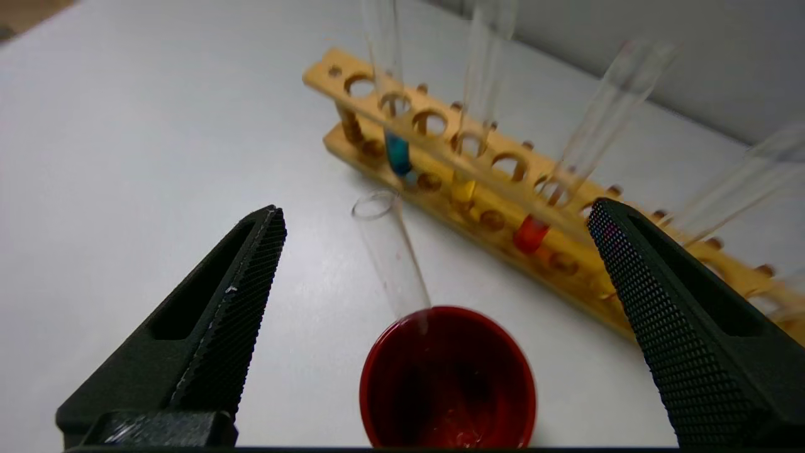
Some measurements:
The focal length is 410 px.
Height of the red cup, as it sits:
3.4 in
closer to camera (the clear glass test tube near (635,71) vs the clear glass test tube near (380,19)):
the clear glass test tube near (635,71)
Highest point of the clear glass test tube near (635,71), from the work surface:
7.4 in
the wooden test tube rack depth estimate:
9.6 in
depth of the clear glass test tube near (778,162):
5.4 in
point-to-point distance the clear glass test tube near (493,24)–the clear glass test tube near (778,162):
4.5 in
